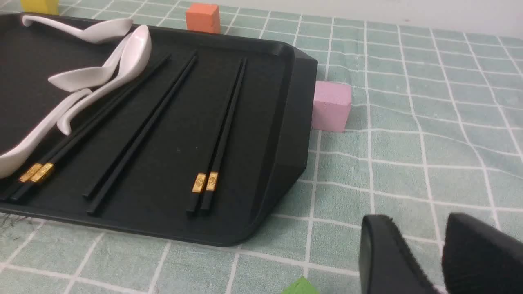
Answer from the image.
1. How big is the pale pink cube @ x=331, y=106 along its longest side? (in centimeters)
4.9 centimeters.
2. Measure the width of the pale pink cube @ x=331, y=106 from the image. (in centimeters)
3.4 centimeters.
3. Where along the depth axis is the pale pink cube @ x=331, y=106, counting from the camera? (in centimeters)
34.5 centimeters.
